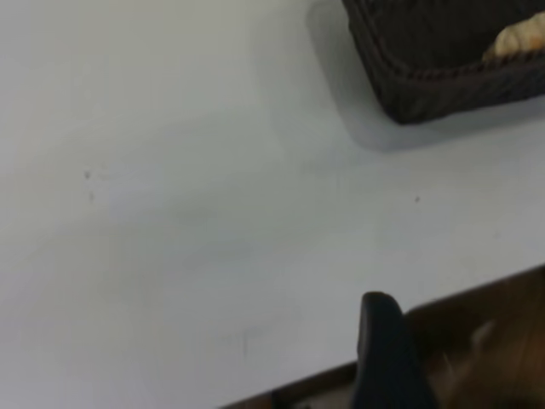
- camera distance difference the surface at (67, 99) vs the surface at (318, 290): 0.071 m
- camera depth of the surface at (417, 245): 0.448 m
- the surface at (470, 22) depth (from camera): 0.529 m
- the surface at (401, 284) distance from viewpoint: 0.434 m
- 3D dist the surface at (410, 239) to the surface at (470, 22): 0.242 m
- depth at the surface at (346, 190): 0.468 m
